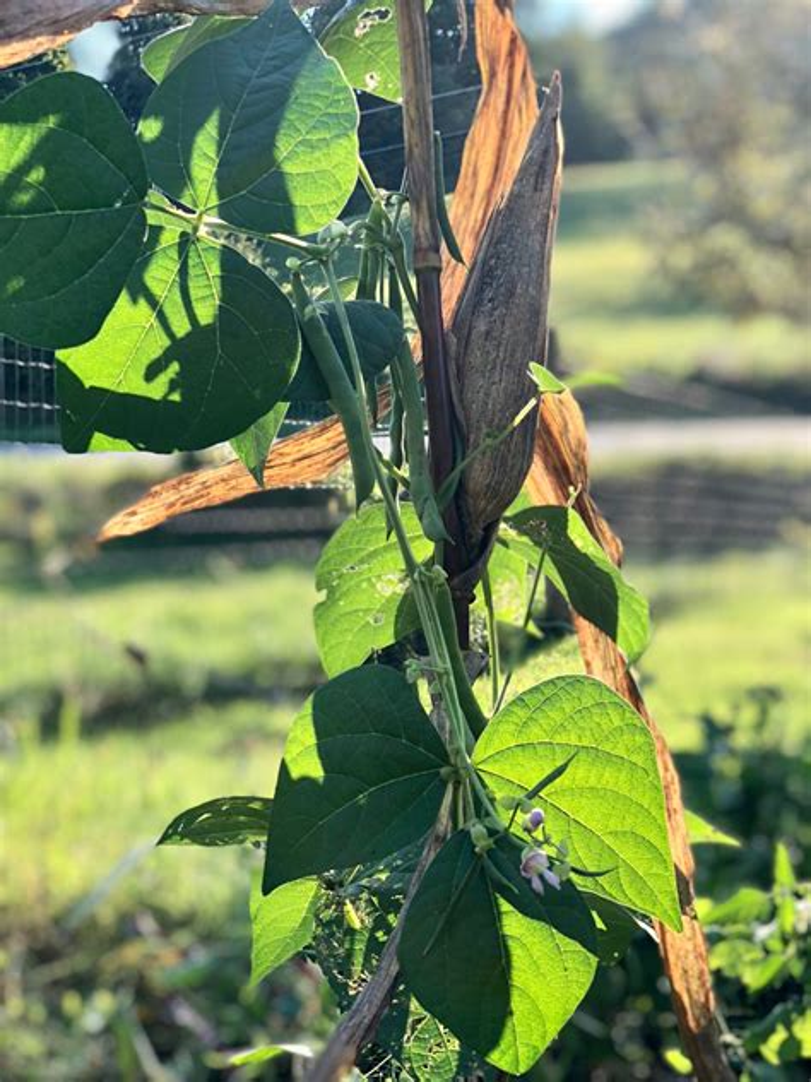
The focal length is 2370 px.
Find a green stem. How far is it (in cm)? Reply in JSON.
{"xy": [414, 576], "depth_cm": 109.6}
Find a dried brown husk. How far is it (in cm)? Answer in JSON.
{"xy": [507, 332], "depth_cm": 114.6}
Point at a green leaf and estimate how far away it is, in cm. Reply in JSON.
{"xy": [589, 786], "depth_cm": 106.2}
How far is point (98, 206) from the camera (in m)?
1.036
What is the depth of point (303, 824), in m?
1.042
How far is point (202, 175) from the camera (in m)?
1.059
